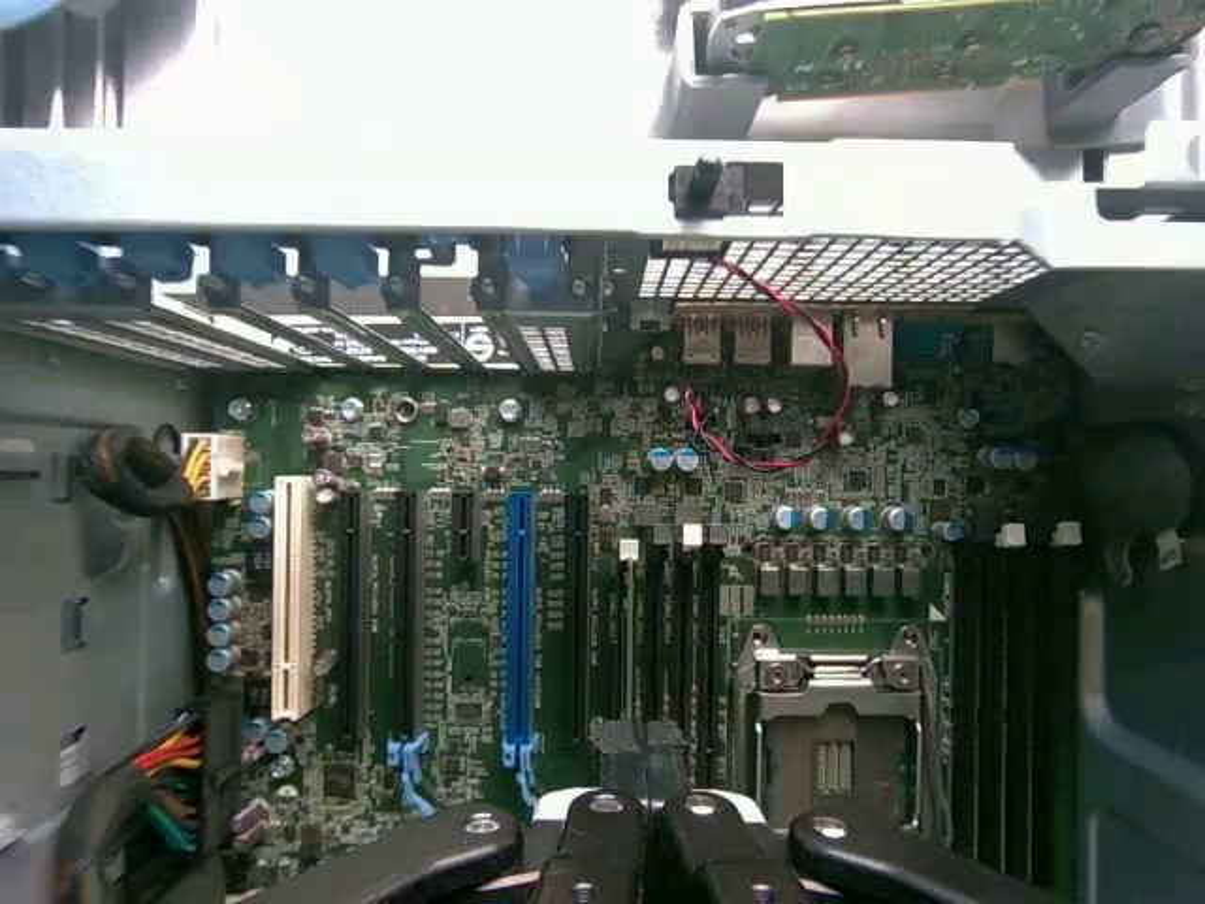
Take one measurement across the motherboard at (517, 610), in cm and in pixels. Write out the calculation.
Actual size ≈ 27.4 cm
Edge pixels: (211, 633), (953, 579)
Apparent size = √((953 - 211)² + (633 - 579)²) = 744 px
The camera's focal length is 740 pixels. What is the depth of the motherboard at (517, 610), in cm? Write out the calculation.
Distance = focal length · actual size / apparent size = 740 · 27.4 / 744 = 27.3 cm
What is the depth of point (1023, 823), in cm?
27.3
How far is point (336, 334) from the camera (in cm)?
20.9
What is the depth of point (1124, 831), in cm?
25.2
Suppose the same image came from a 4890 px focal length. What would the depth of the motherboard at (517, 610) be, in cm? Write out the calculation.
Distance = focal length · actual size / apparent size = 4890 · 27.4 / 744 = 180.1 cm
